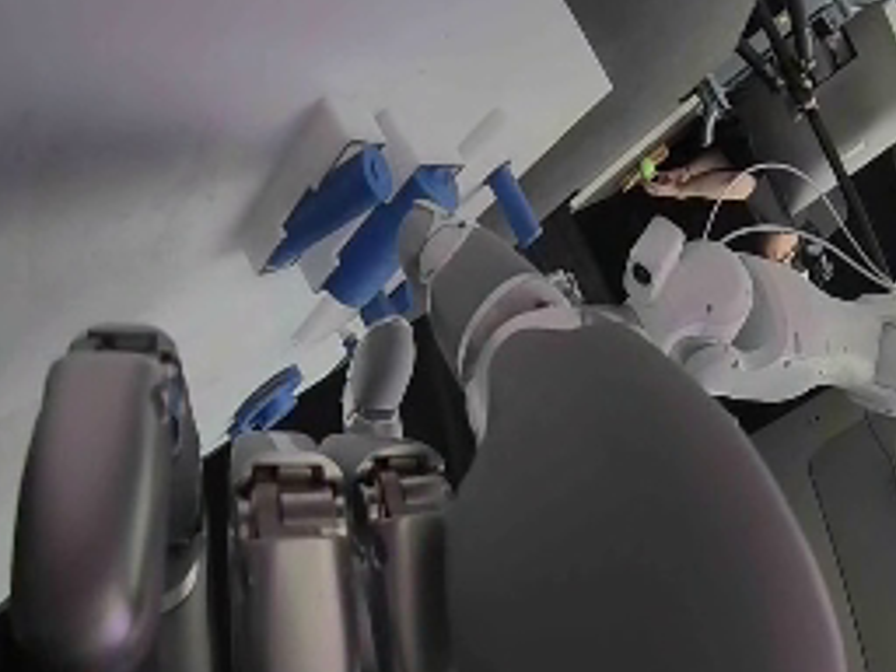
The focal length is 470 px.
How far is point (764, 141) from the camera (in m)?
1.280
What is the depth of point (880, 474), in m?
1.687
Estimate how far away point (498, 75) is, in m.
0.184
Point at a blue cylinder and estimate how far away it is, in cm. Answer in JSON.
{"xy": [362, 267], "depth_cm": 17.6}
